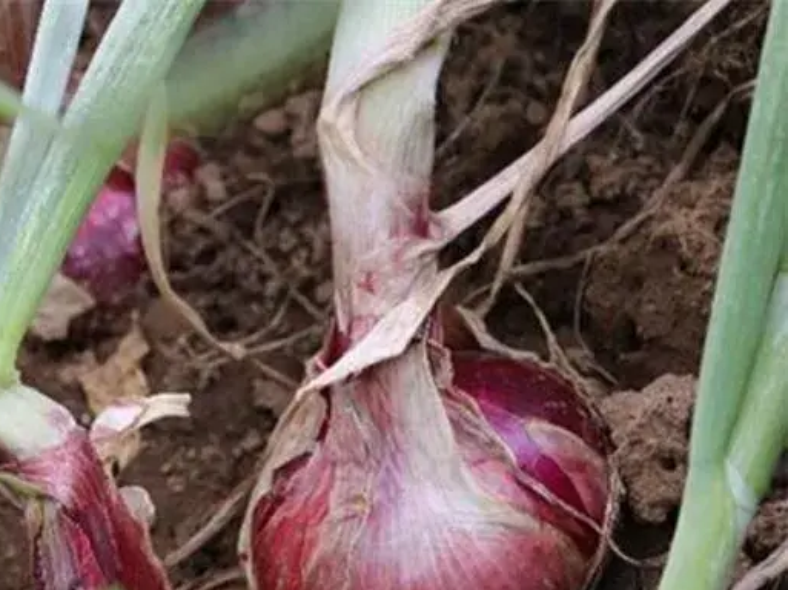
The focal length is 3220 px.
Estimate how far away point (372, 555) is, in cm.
66.5
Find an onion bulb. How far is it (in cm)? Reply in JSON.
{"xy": [432, 512], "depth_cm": 66.4}
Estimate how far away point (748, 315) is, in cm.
61.3
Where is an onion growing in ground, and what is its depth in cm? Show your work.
Pixel: (120, 229)
Opposite edges: (85, 288), (174, 140)
Apparent size = sqrt((174 - 85)^2 + (288 - 140)^2) = 173 px
Actual size ≈ 4.4 cm
Depth = focal length * actual size / apparent size = 3220 * 4.4 / 173 = 81.9 cm
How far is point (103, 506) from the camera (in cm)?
63.1
